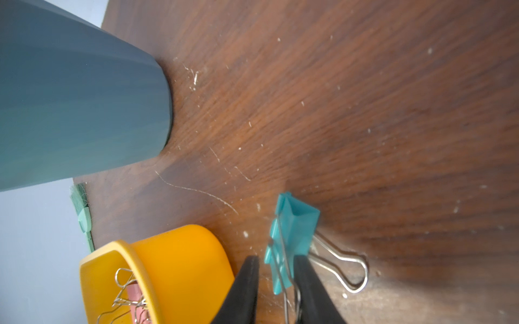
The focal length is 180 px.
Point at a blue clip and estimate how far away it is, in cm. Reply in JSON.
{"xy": [298, 216], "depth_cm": 10.0}
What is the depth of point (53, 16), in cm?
11.9
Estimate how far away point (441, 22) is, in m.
0.072
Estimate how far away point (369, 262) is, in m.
0.094
